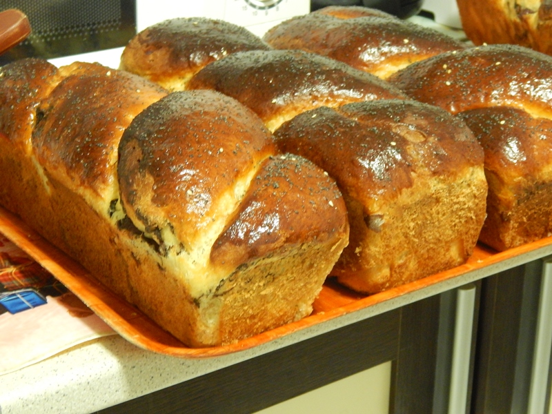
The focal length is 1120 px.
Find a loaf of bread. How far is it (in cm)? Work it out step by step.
Position in the image: (289, 83)
Opposite edges: (194, 77), (405, 96)
Size in the image = sqrt((405 - 194)**2 + (96 - 77)**2) = 212 px
Physical size ~ 14.0 cm
Depth = focal length * physical size / size in the image = 1120 * 14.0 / 212 = 74.0 cm
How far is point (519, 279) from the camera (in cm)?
80.4
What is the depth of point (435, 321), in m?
0.773
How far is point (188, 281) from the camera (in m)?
0.613
